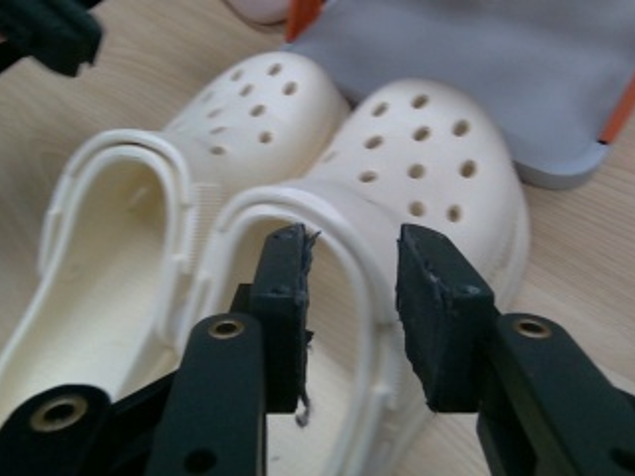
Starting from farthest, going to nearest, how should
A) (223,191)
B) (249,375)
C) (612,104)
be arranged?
1. (612,104)
2. (223,191)
3. (249,375)

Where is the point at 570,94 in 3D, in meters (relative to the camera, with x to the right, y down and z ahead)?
(0.147, -0.084, 0.248)

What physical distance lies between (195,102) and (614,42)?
10.09 inches

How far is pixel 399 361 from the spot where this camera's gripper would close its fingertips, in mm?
38

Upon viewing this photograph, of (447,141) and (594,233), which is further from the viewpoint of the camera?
(594,233)

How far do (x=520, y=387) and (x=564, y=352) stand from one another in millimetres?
10

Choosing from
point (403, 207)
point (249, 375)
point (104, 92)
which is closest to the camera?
point (249, 375)

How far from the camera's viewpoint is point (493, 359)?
0.072m

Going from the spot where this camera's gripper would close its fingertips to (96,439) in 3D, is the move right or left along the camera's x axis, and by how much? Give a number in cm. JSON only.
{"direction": "left", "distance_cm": 3.7}

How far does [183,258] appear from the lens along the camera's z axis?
184 mm

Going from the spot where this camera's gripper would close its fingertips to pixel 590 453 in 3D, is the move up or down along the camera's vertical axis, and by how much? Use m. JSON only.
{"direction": "down", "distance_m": 0.018}

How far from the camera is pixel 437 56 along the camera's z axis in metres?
0.294

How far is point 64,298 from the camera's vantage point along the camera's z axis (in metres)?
0.233

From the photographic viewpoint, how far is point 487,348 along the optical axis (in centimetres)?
7.5

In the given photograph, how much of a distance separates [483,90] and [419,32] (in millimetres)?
76

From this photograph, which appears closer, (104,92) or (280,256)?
(280,256)

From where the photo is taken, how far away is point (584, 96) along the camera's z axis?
245 mm

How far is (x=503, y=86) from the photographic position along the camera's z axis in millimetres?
264

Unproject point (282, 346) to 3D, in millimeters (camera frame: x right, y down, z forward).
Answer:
(-6, 19, 77)

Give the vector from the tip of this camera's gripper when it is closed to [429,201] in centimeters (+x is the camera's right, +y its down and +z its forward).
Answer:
(3.6, -2.1, 6.3)

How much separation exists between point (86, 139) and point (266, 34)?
0.179m

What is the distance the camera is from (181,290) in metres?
0.187

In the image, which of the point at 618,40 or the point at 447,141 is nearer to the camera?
the point at 447,141

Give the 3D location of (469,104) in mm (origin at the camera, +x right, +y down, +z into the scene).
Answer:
(70, -61, 197)

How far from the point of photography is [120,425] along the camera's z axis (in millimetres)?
61

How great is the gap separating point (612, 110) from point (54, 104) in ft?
1.464
